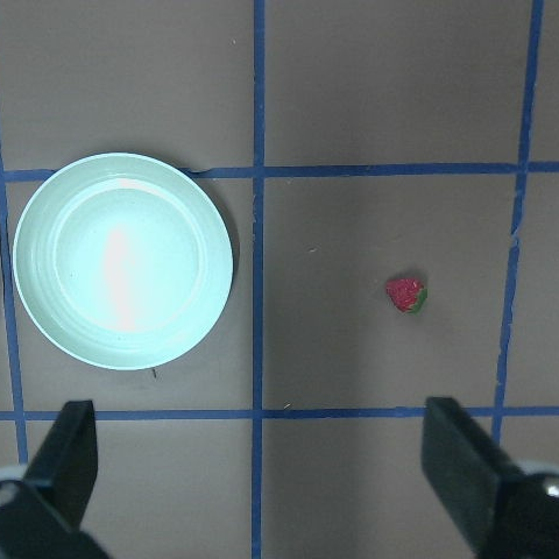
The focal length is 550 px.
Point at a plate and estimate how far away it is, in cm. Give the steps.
Pixel: (122, 256)
Edges: (43, 183), (200, 339)
Size in the image = sqrt((200 - 43)^2 + (339 - 183)^2) = 221 px
Actual size: about 19.8 cm
Depth = focal length * actual size / size in the image = 550 * 19.8 / 221 = 49.3 cm
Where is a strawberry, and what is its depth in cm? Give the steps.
Pixel: (408, 291)
Edges: (389, 295), (426, 295)
Size in the image = 426 - 389 = 37 px
Actual size: about 3.2 cm
Depth = focal length * actual size / size in the image = 550 * 3.2 / 37 = 47.6 cm
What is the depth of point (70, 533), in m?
0.08
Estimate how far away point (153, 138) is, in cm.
49.0
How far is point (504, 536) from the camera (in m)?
0.08
